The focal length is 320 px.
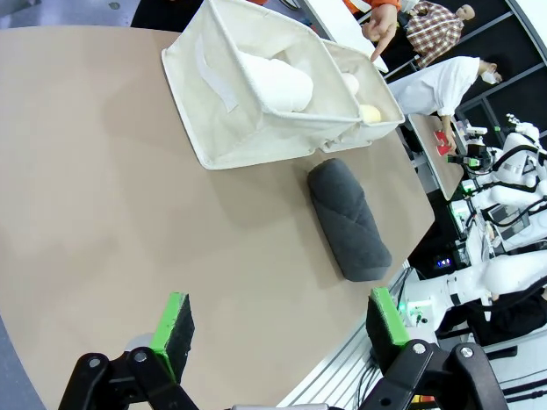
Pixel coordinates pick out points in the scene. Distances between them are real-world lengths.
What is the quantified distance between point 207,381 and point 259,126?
0.988ft

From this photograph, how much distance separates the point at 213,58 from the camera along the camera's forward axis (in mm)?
378

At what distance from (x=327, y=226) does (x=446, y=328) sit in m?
2.593

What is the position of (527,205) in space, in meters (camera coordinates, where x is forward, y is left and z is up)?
(1.513, -1.554, 0.002)

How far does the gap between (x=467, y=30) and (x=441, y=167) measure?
119.51 inches

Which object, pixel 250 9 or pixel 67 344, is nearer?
pixel 67 344

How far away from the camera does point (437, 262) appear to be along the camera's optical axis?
2617 millimetres

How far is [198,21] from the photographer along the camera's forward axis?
390mm

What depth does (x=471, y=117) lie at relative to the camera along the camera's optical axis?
3.746 m

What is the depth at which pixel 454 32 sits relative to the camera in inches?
100.65

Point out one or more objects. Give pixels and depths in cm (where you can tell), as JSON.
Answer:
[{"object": "dark grey towel", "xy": [348, 219], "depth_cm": 51.2}, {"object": "pale yellow towel", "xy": [370, 113]}, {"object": "white towel", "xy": [280, 81], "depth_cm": 50.1}]

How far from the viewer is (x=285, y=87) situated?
1.677ft

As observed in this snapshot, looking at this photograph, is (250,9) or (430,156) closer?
(250,9)

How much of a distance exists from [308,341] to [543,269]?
2.467 ft

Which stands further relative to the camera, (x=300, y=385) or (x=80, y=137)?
(x=300, y=385)

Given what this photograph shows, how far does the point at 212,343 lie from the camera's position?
1.113ft

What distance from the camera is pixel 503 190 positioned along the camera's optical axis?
1605mm

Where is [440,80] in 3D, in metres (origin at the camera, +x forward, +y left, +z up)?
(1.781, -1.090, 0.821)
